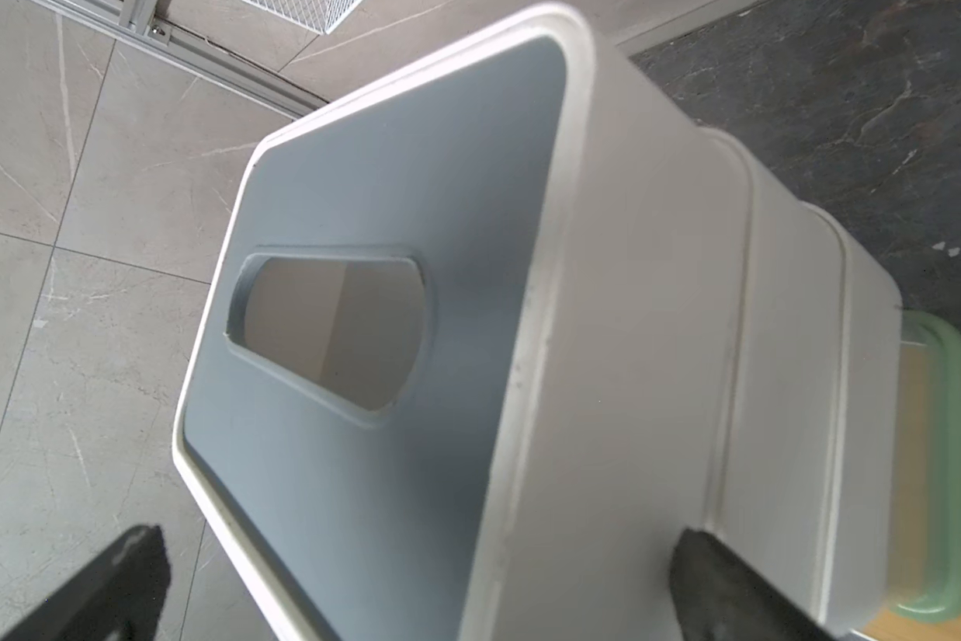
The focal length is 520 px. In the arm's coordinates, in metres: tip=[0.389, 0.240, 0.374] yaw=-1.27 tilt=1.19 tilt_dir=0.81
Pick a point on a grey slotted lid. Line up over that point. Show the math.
Grey slotted lid: pixel (376, 435)
Spot straight below the gripper: (429, 553)
Error right in the image ≈ -0.018 m
Error up in the image ≈ 0.021 m
Image right, in the arm's axes = (cos(yaw), sin(yaw)) = (cos(-1.27), sin(-1.27)) = (0.296, -0.955)
Image up, in the arm's axes = (-sin(yaw), cos(yaw)) = (0.955, 0.296)
Move = error right × image right + error up × image up = -0.018 × (0.296, -0.955) + 0.021 × (0.955, 0.296) = (0.015, 0.023) m
Target = tip + move = (0.389, 0.240) + (0.015, 0.023) = (0.404, 0.263) m
Length of the move = √(0.015² + 0.023²) = 0.027 m
Already lined up (within 0.02 m)? 0.027 ≥ 0.02, so no
